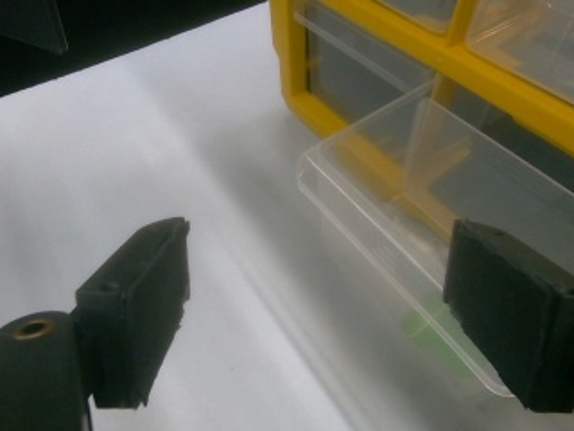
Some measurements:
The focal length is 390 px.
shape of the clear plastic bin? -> rectangular, open-topped box
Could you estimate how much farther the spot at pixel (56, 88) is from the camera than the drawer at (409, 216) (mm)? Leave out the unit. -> 109
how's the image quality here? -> It's a bit soft and grainy, but the main objects are easy to make out.
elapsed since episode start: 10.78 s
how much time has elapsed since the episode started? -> 10.78 s have elapsed.
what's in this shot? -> A gripper's two dark jaws are over a white surface, next to a yellow-framed organizer with a clear plastic drawer pulled out.
